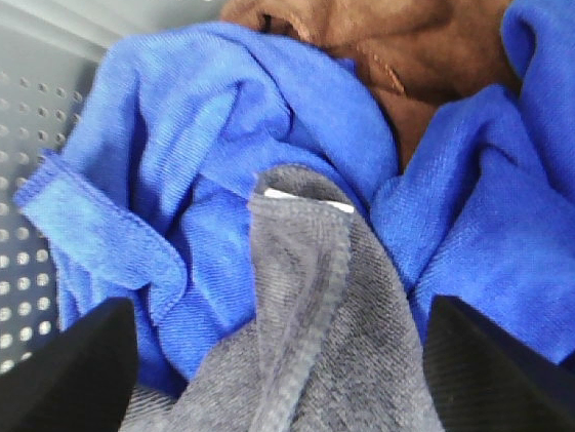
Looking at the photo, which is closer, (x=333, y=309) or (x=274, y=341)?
(x=333, y=309)

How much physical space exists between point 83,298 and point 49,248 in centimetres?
3.1

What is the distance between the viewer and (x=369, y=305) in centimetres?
17.4

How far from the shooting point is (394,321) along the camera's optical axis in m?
0.17

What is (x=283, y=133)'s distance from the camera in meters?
0.20

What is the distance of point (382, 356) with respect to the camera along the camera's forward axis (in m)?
0.17

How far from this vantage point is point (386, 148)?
0.622 ft

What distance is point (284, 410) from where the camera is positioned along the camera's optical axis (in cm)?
13.1

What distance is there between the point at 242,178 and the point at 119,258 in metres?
0.06

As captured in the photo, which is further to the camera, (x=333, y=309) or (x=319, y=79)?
(x=319, y=79)

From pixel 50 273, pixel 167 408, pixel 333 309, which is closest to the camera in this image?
pixel 333 309

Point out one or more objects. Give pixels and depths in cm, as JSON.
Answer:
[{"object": "brown cloth", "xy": [405, 29], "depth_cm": 21.5}, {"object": "towel", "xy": [313, 326], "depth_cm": 13.3}, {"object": "blue cloth", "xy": [191, 131], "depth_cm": 20.3}]

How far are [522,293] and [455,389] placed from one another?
81mm

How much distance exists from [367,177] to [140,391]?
0.382 feet

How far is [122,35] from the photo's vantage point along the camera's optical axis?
0.24 meters

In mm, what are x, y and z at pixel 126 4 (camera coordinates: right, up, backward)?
(-74, 97, -231)

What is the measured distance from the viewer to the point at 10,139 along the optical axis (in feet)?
0.66

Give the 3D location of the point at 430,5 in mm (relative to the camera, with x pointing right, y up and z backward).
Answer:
(60, 88, -210)
